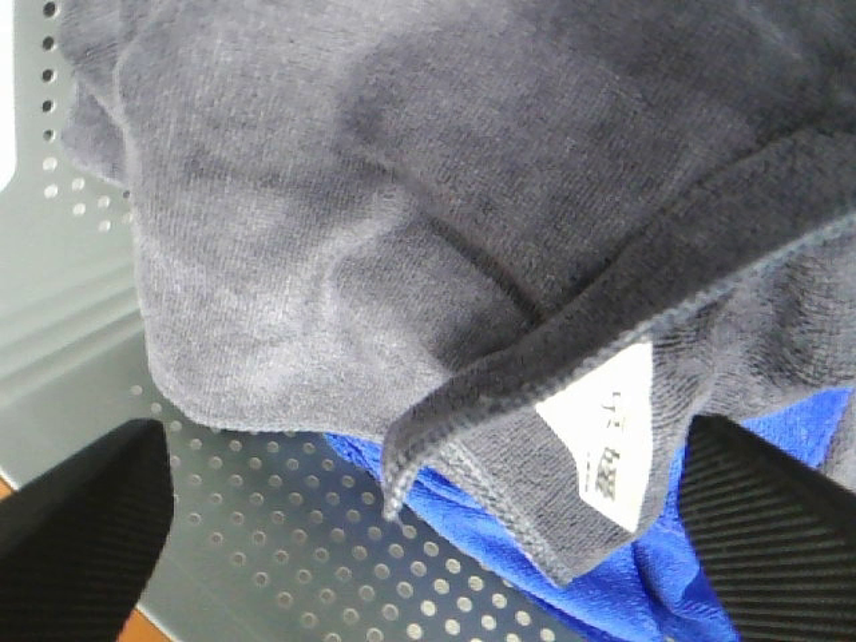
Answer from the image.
Input: Would you say the blue cloth located at (669, 589) is left or right of the gripper? Use a full sentence.
Output: In the photo, the blue cloth located at (669, 589) is found to the right of the gripper.
Input: How big is the sideways gap from the hand to the towel located at (403, 201), and which way? In inches, please. Use a full sentence.
Output: Centering the tool tip on the towel located at (403, 201) calls for a sideways translation of 0.2 inches to the left.
Input: gripper pushed 1.6 inches where it points... still short of the towel located at (403, 201)?
Output: Yes.
Input: I'm the arm. In my wrist camera, how far is the towel located at (403, 201) above or below where I'm pointing? In inches, please. Use a full sentence.
Output: Viewed through the wrist-mounted camera, the towel located at (403, 201) is displaced vertically from the gripper's boresight by 1.3 inches up.
Input: Distance from the jaw tips to the blue cloth located at (669, 589) along the approach axis? In inches, please. Use a full sentence.
Output: Only counting the approach direction, the blue cloth located at (669, 589) is forward of the fingertip plane by 3.6 inches.
Input: To aim straight at the blue cloth located at (669, 589), how far up or down in the gripper's own frame should the gripper travel? In inches, please. Use a full sentence.
Output: To line the gripper up with the blue cloth located at (669, 589) in its own frame, it must move 4.7 inches down.
